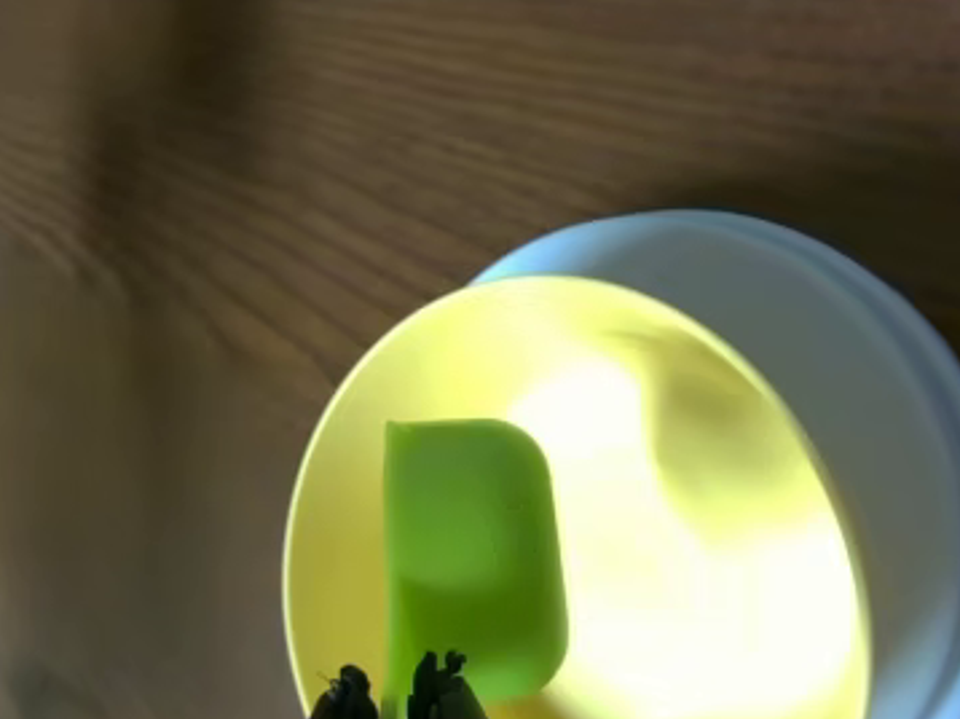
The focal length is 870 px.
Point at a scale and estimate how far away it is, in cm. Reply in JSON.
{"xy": [827, 331], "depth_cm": 16.7}
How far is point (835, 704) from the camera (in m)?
0.14
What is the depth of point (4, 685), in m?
0.48
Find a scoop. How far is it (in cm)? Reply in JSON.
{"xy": [470, 513], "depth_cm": 11.4}
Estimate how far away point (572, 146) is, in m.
0.25
